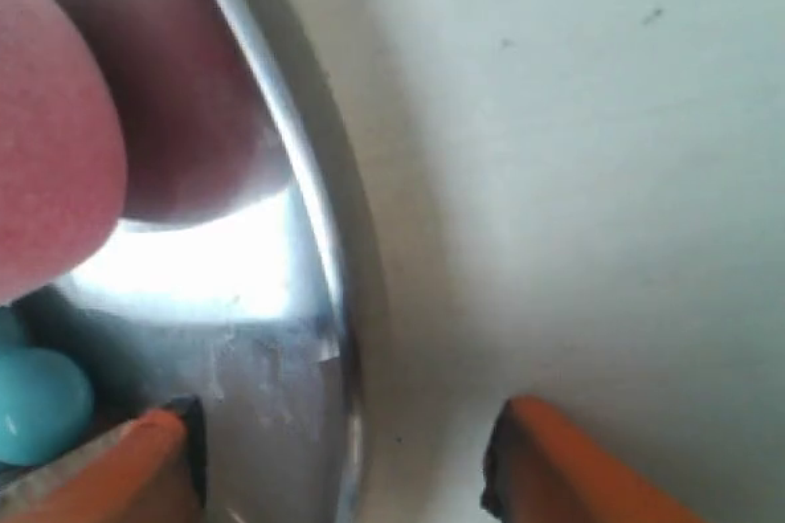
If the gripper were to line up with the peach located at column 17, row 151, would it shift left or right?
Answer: Left
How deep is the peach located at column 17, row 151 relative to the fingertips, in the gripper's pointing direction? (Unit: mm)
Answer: 13 mm
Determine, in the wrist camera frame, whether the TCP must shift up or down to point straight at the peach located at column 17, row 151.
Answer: Up
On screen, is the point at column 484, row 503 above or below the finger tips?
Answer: Below
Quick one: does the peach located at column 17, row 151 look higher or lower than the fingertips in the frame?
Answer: Higher
